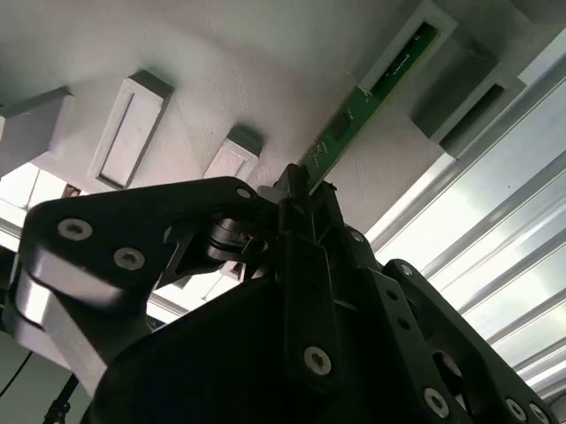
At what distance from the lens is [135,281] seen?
0.07 metres

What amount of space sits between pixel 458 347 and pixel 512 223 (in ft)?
0.42

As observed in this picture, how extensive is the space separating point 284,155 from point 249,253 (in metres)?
0.07

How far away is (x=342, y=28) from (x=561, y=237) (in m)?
0.17

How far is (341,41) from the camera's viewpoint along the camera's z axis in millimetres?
143

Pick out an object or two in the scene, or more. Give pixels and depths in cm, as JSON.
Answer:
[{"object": "ram", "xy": [353, 117], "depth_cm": 14.3}]

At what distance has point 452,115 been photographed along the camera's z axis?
0.442ft

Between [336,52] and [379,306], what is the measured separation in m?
0.11

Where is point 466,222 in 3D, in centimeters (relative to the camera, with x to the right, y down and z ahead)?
(10.3, 0.7, 19.3)

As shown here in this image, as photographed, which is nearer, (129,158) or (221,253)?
(221,253)

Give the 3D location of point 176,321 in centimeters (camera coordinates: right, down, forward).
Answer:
(-2.1, 2.2, 6.8)

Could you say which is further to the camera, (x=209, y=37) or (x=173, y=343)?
(x=209, y=37)

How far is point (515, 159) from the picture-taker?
17.3 centimetres

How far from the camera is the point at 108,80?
0.15 m

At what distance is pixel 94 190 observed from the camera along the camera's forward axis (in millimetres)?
185

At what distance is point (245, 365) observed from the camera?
65 millimetres

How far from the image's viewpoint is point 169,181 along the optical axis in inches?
7.03
